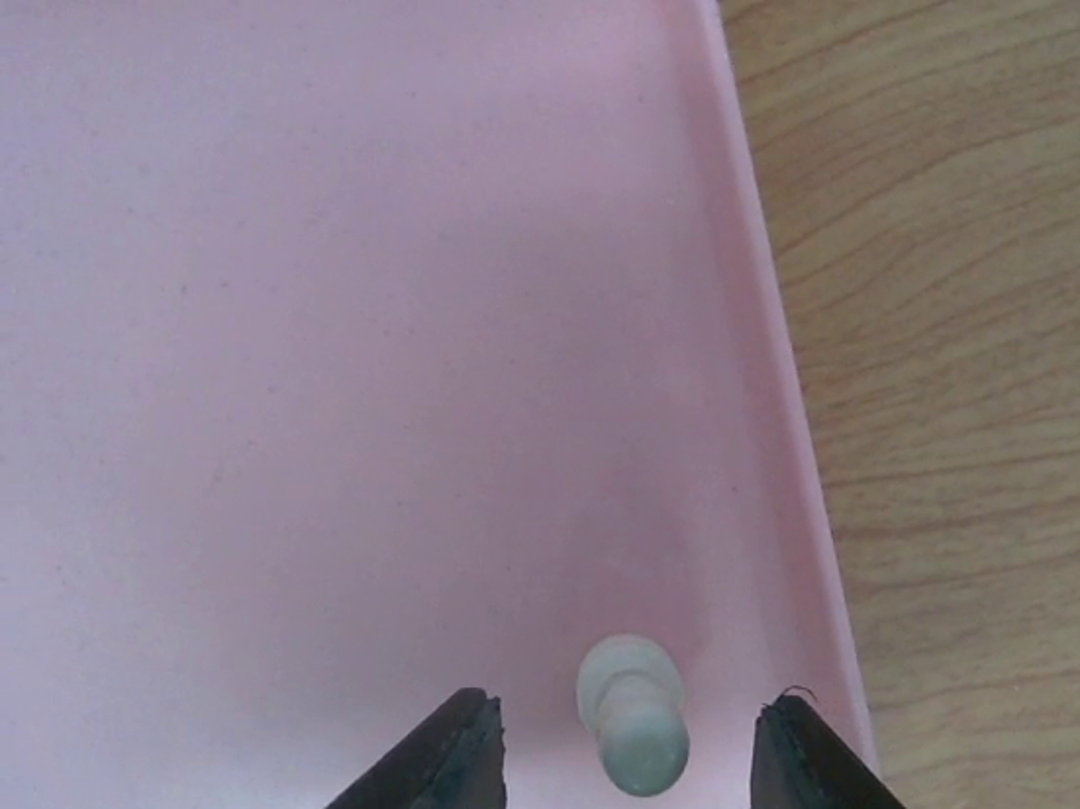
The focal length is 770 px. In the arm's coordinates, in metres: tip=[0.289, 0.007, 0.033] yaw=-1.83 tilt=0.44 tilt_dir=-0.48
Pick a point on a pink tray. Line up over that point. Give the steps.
Pink tray: pixel (398, 380)
Going straight down, the gripper lands at: (636, 738)
Error right in the picture ≈ -0.034 m
Error up in the picture ≈ 0.046 m
Picture right, in the arm's axes = (cos(yaw), sin(yaw)) = (cos(-1.83), sin(-1.83)) = (-0.256, -0.967)
Picture up, in the arm's axes = (-sin(yaw), cos(yaw)) = (0.967, -0.256)
Move = error right · picture right + error up · picture up = -0.034 · (-0.256, -0.967) + 0.046 · (0.967, -0.256) = (0.053, 0.021) m
Target = tip + move = (0.289, 0.007) + (0.053, 0.021) = (0.342, 0.028) m
Distance to move = √(0.053² + 0.021²) = 0.057 m
Lined up to begin with (within 0.02 m)? 0.057 ≥ 0.02, so no
